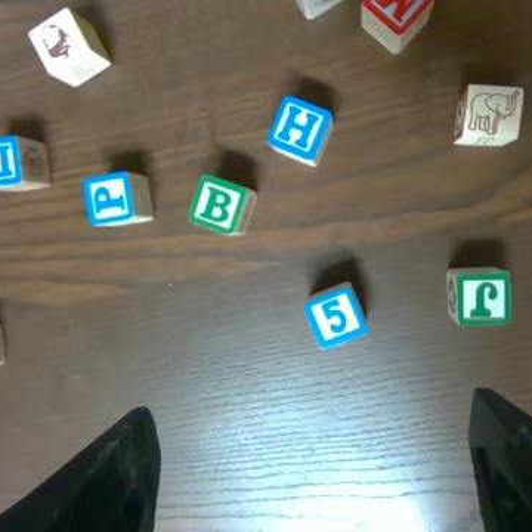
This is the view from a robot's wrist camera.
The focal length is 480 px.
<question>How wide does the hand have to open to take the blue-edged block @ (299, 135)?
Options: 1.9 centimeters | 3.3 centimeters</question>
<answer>3.3 centimeters</answer>
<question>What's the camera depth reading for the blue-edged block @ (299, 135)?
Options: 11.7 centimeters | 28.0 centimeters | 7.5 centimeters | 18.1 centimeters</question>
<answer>28.0 centimeters</answer>
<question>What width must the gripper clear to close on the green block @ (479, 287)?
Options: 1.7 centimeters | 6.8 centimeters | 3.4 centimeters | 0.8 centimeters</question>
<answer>3.4 centimeters</answer>
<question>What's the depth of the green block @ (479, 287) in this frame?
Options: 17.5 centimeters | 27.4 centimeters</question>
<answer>27.4 centimeters</answer>
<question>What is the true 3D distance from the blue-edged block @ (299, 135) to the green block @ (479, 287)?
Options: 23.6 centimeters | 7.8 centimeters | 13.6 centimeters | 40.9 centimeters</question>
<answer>13.6 centimeters</answer>
